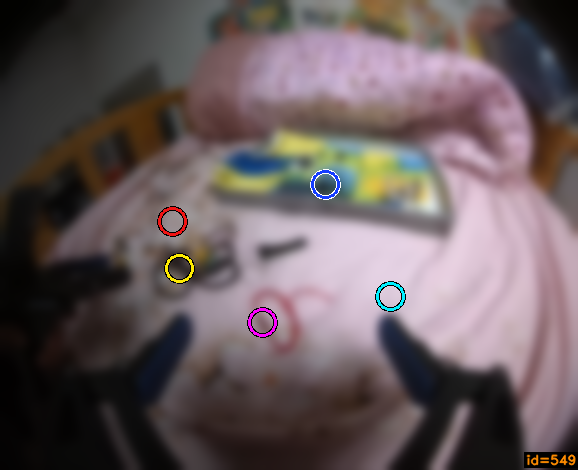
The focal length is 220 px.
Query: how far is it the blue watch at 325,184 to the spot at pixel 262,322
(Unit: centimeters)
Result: ~17 centimeters.
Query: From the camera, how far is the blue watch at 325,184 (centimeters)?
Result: ~26 centimeters.
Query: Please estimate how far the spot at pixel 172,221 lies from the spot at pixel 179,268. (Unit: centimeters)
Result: ~13 centimeters.
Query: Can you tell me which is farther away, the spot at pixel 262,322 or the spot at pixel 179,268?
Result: The spot at pixel 179,268.
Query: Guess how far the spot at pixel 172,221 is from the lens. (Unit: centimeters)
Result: ~33 centimeters.
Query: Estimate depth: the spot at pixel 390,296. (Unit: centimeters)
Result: ~19 centimeters.
